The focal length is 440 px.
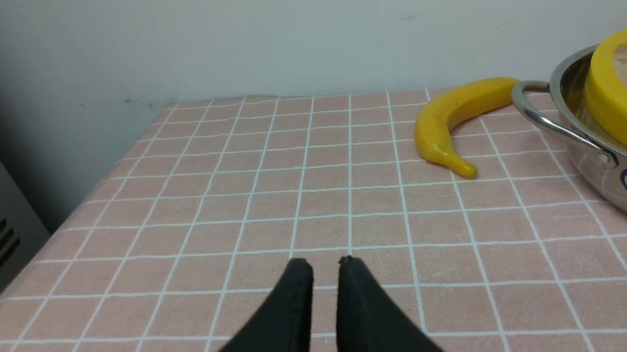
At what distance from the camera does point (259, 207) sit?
0.403 m

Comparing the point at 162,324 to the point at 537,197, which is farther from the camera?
the point at 537,197

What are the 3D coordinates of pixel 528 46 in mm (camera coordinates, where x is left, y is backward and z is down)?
(-248, -519, -158)

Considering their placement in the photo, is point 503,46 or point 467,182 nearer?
point 467,182

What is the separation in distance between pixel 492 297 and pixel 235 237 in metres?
0.203

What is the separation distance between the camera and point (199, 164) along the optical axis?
472mm

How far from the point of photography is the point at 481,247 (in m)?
0.334

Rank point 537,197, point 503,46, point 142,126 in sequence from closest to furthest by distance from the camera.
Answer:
point 537,197 → point 503,46 → point 142,126

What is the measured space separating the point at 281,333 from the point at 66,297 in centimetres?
32.5

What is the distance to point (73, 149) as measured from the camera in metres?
0.682

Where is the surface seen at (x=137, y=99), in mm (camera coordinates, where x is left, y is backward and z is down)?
(247, -616, -115)

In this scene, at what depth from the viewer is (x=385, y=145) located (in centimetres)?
46.1

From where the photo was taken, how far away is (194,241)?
375 mm

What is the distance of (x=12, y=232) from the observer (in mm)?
602

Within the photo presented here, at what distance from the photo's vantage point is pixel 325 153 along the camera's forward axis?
0.462m

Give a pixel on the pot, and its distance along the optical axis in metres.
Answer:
[583, 132], 0.311 metres

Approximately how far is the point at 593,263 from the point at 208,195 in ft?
1.056

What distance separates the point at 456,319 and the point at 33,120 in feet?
2.145
